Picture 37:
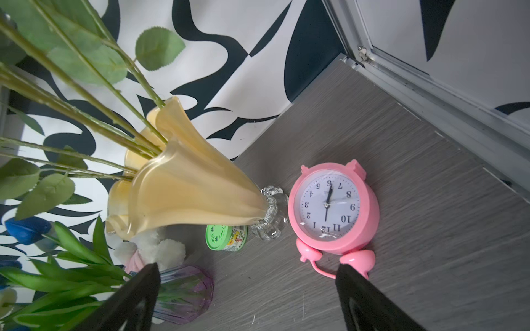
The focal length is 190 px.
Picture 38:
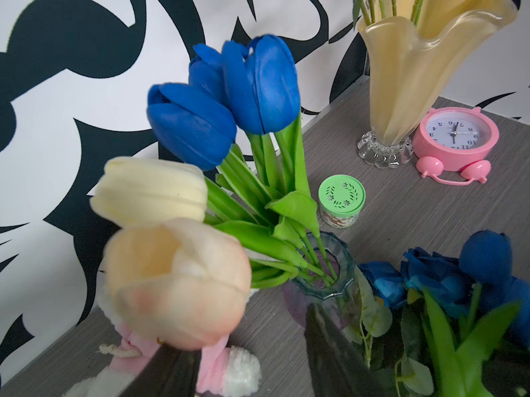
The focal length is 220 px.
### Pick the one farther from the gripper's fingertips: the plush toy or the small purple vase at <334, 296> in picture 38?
plush toy

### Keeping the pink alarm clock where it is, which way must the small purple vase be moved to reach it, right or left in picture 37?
right

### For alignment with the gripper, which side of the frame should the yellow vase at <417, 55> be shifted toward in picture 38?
left

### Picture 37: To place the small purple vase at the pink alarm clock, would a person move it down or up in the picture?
up

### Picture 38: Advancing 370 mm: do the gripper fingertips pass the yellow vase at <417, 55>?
yep

